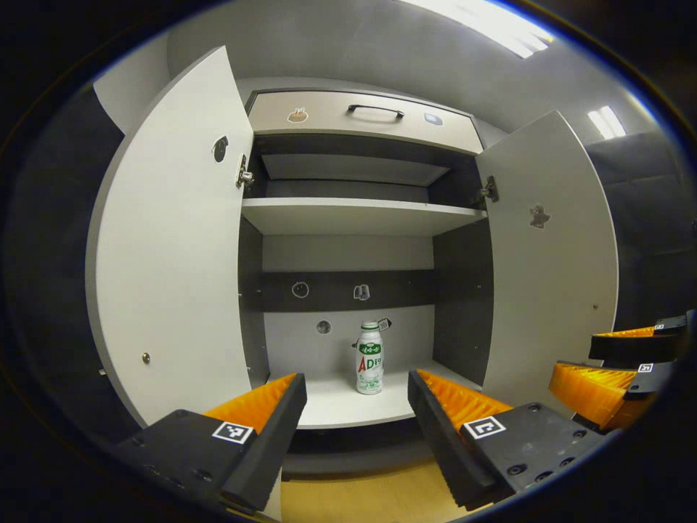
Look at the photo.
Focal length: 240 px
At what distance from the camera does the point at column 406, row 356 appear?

64.7cm

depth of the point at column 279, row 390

12.2cm

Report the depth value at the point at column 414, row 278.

66.5cm

